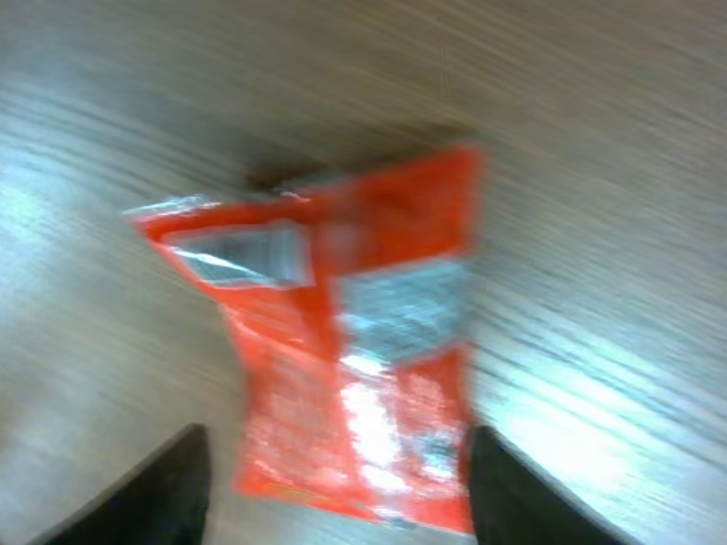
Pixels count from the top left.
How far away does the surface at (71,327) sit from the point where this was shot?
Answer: 22.2 cm
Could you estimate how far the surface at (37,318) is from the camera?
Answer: 22.2 cm
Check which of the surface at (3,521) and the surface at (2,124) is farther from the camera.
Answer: The surface at (3,521)
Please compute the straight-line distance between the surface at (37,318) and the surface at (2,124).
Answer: 9.0 cm
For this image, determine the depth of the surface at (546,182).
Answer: 16.5 cm
